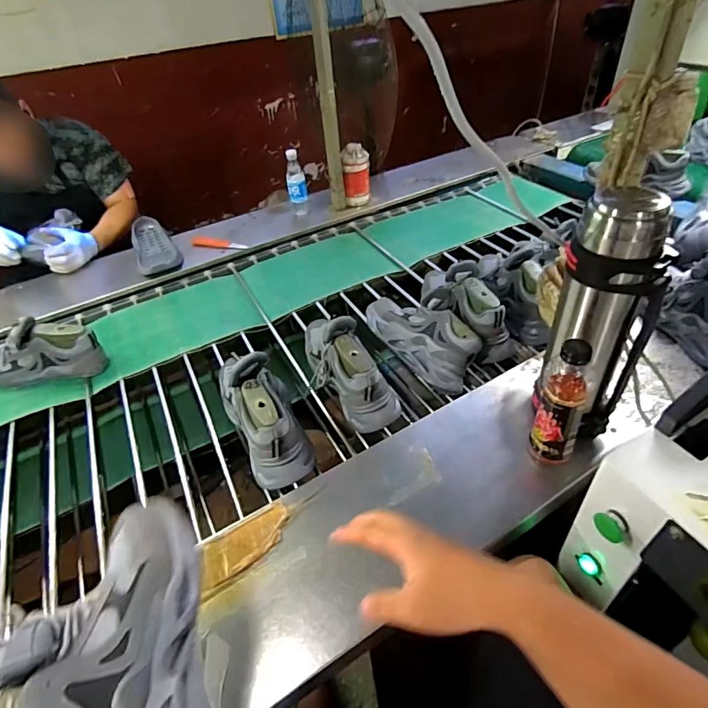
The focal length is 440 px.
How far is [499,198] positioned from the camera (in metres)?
1.529

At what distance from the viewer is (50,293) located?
128.4cm

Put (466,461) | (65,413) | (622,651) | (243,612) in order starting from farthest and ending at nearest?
(65,413), (466,461), (243,612), (622,651)

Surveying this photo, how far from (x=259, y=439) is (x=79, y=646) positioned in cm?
33.7

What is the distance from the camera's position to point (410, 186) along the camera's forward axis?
1558 millimetres

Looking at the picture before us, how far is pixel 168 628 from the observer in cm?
45.8

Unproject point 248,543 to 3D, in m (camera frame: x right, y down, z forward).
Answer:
(-0.155, 0.276, 0.675)

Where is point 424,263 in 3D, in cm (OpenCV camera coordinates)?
(20.5, -26.4, 125.3)

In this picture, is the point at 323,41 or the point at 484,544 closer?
the point at 484,544

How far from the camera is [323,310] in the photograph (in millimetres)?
1128

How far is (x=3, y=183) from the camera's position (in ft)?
4.316

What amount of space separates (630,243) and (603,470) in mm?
292

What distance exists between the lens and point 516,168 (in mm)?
1673

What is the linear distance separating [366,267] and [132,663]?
1019mm

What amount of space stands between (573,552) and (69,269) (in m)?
1.415

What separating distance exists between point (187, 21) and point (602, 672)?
2739 mm

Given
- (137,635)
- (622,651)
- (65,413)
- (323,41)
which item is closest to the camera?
(622,651)

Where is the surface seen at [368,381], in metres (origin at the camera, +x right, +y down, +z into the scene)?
(0.027, 0.046, 0.780)

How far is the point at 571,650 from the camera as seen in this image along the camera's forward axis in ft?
1.064

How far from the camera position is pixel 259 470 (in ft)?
2.499

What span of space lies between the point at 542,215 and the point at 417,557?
4.290ft

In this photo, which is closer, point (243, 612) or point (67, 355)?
point (243, 612)

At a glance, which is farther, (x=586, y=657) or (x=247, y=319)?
(x=247, y=319)
